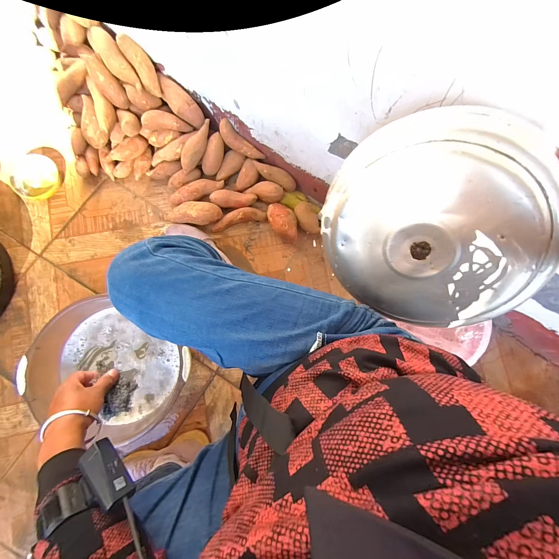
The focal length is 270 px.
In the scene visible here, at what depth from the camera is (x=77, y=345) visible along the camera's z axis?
682 millimetres

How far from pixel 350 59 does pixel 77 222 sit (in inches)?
32.27

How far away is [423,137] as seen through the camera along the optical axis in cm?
35.8

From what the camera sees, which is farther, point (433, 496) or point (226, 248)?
point (226, 248)

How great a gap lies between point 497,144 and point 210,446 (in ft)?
1.911

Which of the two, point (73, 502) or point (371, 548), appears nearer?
point (371, 548)

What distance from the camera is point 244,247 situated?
83.5 cm

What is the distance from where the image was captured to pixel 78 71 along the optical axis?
71.8 centimetres

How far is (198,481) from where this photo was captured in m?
0.383

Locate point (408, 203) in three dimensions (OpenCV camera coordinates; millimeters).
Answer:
(181, -107, 378)

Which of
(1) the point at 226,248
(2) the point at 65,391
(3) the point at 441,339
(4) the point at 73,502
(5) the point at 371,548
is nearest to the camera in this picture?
(5) the point at 371,548

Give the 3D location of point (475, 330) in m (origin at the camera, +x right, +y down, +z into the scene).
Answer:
(0.465, 0.120, 0.642)

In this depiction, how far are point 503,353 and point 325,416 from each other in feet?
3.105

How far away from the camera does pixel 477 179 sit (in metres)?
0.328

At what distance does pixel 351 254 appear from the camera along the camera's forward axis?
1.498 feet

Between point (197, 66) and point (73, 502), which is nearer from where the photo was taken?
point (73, 502)

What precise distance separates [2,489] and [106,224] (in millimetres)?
721

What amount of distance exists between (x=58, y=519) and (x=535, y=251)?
0.629 meters

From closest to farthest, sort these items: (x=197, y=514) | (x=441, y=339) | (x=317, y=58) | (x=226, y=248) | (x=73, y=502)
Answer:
(x=73, y=502)
(x=197, y=514)
(x=317, y=58)
(x=441, y=339)
(x=226, y=248)

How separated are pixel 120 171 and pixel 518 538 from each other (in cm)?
99.4

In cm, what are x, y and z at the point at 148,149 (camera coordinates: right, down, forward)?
(-39.7, -39.4, 81.8)

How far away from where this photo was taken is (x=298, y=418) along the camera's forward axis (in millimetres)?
256

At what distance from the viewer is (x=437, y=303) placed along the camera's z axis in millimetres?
429
